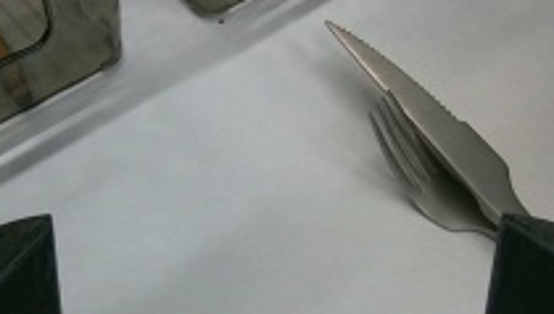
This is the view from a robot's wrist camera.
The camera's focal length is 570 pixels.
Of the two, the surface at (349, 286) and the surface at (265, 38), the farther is the surface at (265, 38).
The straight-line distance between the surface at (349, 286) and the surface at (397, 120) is 6.9 centimetres.
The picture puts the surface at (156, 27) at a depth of 26.7 centimetres.
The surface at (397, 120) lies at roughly 23.4 centimetres from the camera.
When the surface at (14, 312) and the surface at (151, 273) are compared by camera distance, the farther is the surface at (151, 273).
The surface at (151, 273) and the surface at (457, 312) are 11.3 centimetres apart.
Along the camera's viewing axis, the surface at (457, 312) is 21.3 centimetres out.
